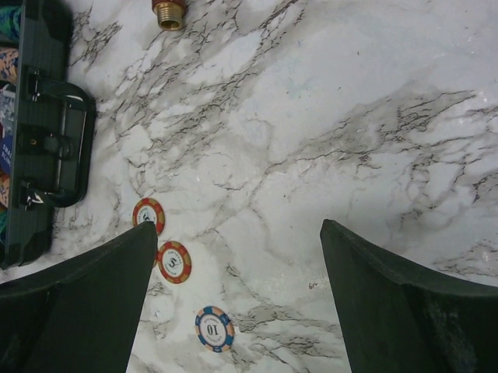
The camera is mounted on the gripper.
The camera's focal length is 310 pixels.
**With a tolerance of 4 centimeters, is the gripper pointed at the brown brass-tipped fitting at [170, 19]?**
nope

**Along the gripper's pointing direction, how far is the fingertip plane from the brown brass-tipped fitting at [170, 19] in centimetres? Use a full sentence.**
The axial distance from the jaws to the brown brass-tipped fitting at [170, 19] is 18.3 centimeters.

